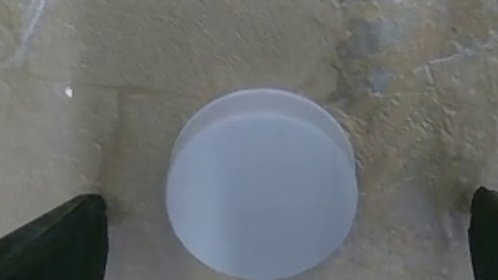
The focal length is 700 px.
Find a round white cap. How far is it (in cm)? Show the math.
Location: (263, 180)
Endpoints: (262, 90), (262, 279)
Size in pixels = 279 - 90 = 189 px
Physical size ≈ 4.0 cm
Depth = focal length * physical size / size in pixels = 700 * 4.0 / 189 = 14.8 cm
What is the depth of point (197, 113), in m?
0.142
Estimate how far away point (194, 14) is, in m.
0.134
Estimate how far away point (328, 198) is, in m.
0.139
